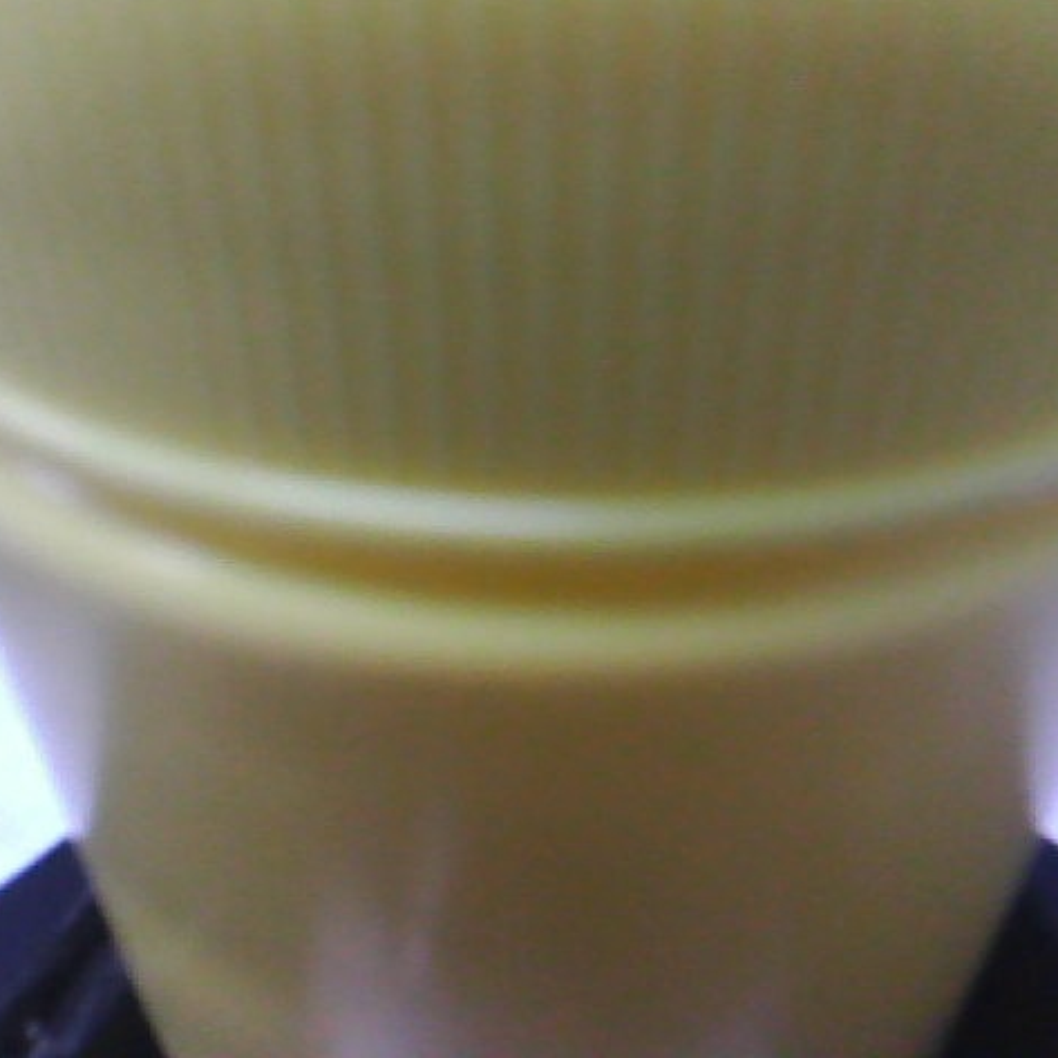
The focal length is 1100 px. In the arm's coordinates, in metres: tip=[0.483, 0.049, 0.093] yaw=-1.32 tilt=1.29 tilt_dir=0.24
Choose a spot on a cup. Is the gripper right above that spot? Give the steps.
Cup: pixel (562, 464)
Where the gripper would land: (542, 797)
Gap right in the picture ~ 0.002 m
Gap up in the picture ~ 0.045 m
Picture right, in the arm's axes = (cos(yaw), sin(yaw)) = (cos(-1.32), sin(-1.32)) = (0.248, -0.969)
Picture up, in the arm's axes = (-sin(yaw), cos(yaw)) = (0.969, 0.248)
Move = gap right * picture right + gap up * picture up = 0.002 * (0.248, -0.969) + 0.045 * (0.969, 0.248) = (0.044, 0.009) m
Target = tip + move = (0.483, 0.049) + (0.044, 0.009) = (0.527, 0.058) m
Distance to move = sqrt(0.044**2 + 0.009**2) = 0.045 m
Lined up (within 0.02 m)? 0.045 >= 0.02, so no
